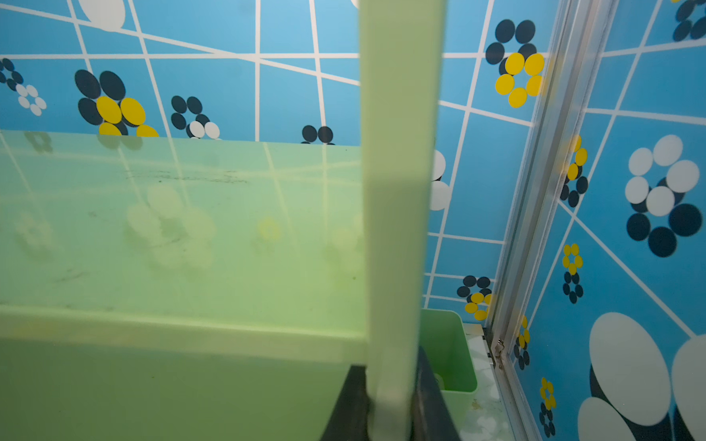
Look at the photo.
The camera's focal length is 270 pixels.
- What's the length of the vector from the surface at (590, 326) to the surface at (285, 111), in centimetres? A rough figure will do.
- It's about 41 centimetres.
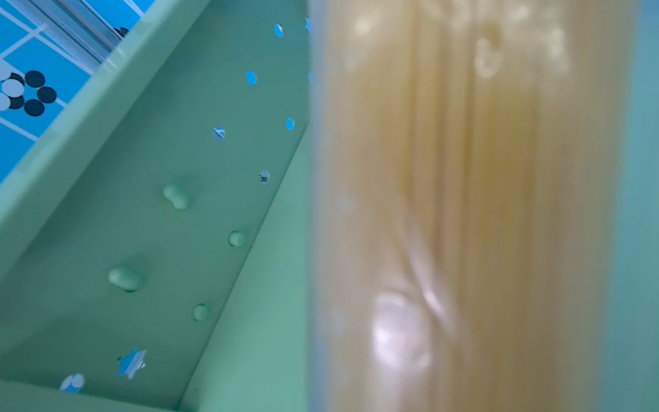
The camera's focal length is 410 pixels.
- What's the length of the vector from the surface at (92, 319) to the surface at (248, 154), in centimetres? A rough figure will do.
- It's about 8 centimetres.
